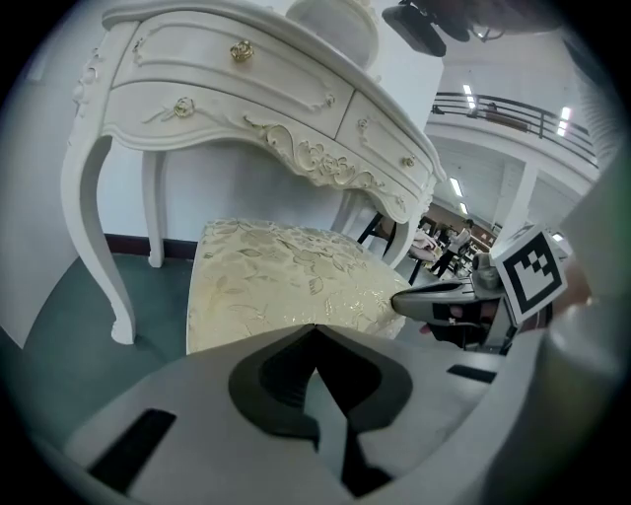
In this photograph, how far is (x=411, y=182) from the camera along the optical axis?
353 millimetres

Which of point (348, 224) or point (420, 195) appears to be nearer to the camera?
point (420, 195)

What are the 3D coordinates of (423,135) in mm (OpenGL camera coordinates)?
(268, 294, -264)

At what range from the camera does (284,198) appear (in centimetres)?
67.3

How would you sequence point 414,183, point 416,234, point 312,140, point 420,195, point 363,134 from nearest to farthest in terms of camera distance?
point 312,140, point 363,134, point 414,183, point 420,195, point 416,234

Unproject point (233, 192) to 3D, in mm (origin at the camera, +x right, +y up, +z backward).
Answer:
(-348, 254, -553)

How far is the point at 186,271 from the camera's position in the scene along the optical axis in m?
0.541

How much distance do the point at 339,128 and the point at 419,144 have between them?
0.236 m

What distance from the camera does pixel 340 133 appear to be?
0.233 meters

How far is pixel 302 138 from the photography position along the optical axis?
8.21 inches

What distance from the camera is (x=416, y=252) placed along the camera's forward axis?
1.963 feet

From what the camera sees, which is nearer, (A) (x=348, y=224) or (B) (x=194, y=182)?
(B) (x=194, y=182)

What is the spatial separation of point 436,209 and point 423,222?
604.9 cm

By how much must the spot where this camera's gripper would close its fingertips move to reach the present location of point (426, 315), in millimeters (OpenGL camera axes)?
(118, -17, -30)

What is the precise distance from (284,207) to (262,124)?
54.0 centimetres

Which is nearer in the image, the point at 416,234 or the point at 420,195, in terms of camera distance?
the point at 420,195

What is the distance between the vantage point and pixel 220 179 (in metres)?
0.496

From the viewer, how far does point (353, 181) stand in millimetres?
297

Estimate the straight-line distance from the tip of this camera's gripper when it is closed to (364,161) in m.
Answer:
0.319

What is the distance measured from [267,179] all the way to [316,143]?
1.436 ft

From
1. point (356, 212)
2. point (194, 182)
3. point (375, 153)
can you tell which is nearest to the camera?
point (375, 153)

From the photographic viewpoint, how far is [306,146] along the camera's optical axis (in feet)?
0.716

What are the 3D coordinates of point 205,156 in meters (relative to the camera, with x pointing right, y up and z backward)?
(-0.411, 0.361, -0.420)

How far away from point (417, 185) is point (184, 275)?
93.5cm

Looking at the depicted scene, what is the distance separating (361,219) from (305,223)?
330 mm

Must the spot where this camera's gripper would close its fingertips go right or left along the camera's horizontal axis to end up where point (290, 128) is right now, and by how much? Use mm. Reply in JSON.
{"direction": "left", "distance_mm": 48}
